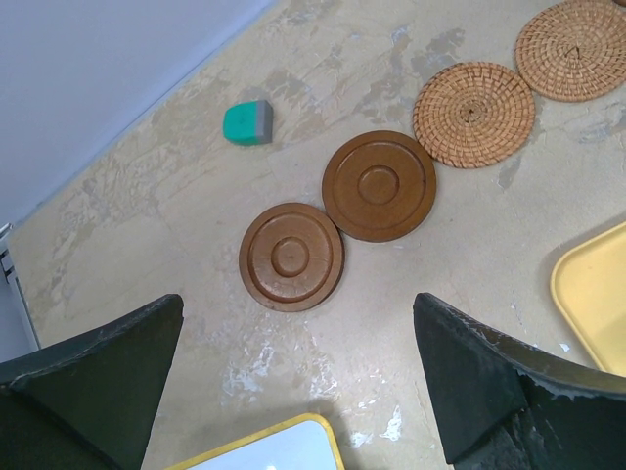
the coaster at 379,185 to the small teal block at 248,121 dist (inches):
6.2
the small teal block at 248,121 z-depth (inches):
16.1
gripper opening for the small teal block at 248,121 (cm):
5.4
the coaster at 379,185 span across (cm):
10.7
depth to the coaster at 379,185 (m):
0.367
